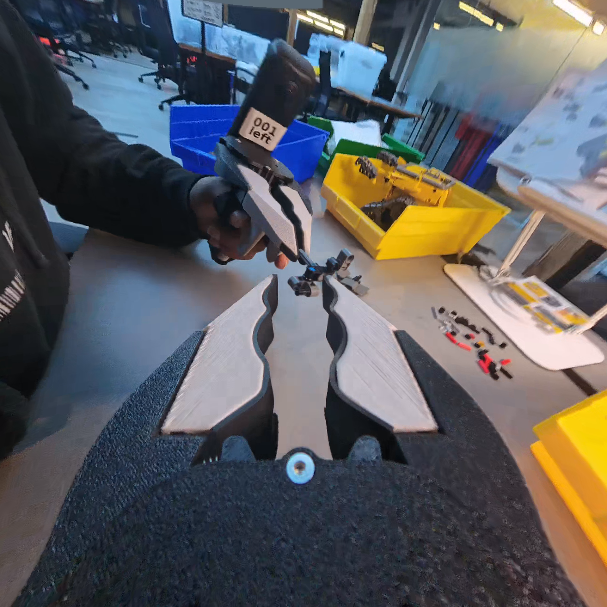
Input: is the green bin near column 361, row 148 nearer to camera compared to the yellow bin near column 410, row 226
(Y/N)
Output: N.
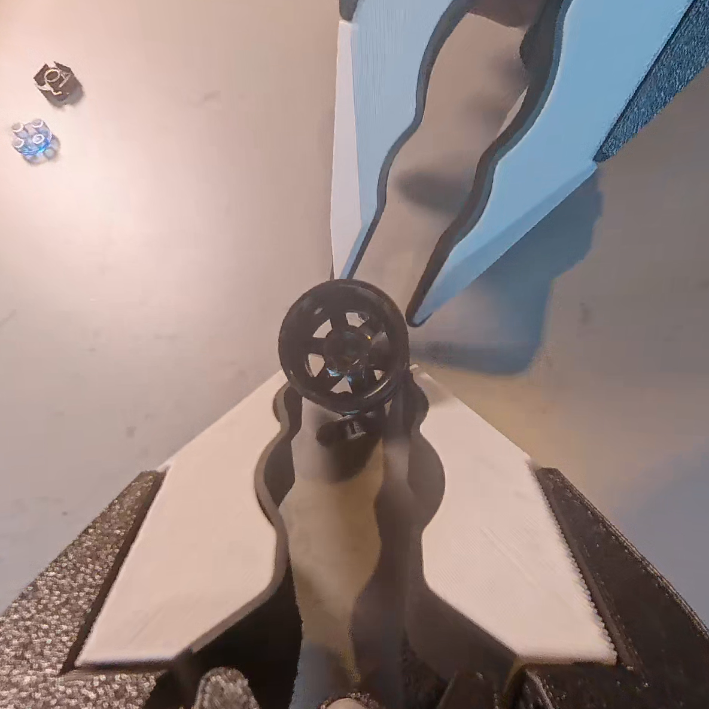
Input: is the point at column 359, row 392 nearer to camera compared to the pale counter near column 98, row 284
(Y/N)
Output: Y.
